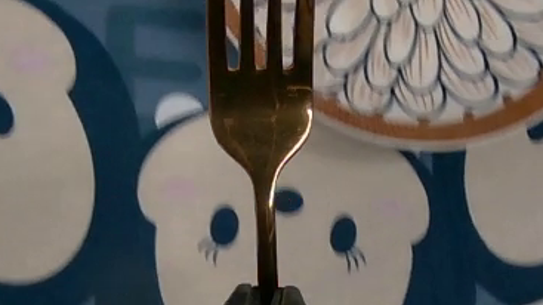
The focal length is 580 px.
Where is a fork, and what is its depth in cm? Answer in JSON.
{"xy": [261, 107], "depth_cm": 13.2}
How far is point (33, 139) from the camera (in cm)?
24.4
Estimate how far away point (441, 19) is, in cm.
26.8
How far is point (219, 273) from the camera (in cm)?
26.5
